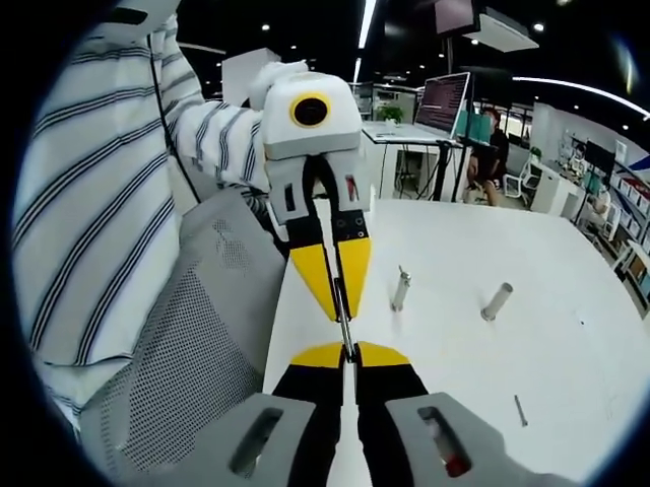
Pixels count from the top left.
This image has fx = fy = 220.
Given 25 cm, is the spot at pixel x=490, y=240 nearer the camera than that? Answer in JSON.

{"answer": false}

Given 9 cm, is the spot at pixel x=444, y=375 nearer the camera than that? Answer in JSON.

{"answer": false}

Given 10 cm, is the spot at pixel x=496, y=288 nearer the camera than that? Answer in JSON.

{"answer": false}

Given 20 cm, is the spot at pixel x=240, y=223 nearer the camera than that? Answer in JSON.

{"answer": false}

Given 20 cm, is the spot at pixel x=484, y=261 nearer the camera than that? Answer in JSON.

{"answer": false}

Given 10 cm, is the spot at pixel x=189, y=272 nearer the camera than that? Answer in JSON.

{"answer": false}

